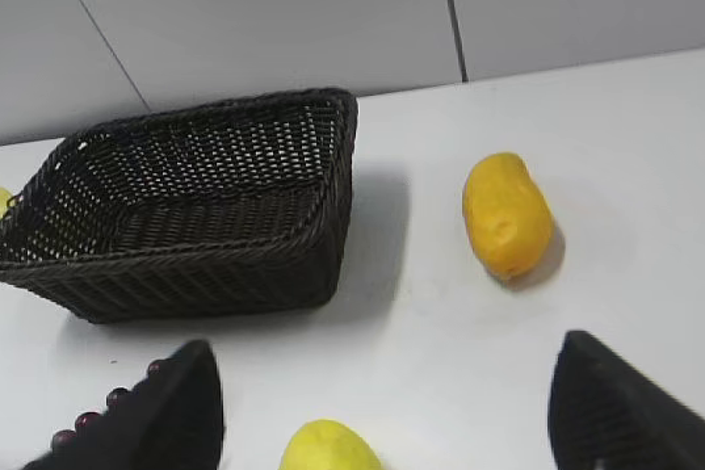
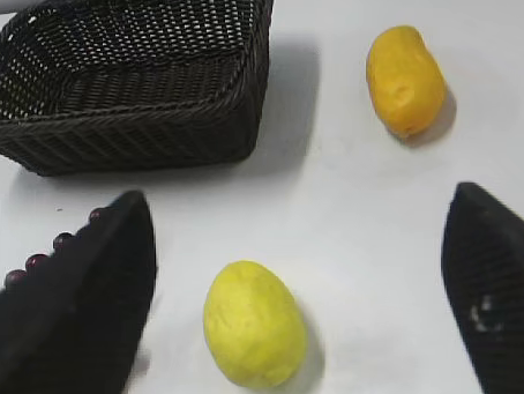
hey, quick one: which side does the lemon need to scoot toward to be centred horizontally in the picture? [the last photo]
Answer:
Left
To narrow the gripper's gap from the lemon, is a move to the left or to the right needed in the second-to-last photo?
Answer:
Right
